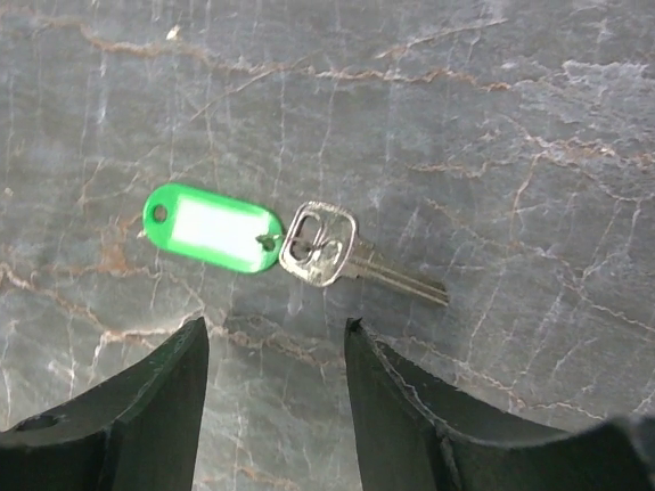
Q1. Give a pixel on a green key, and its distance along the optical axis in centimetres.
A1. (256, 236), 15.4 cm

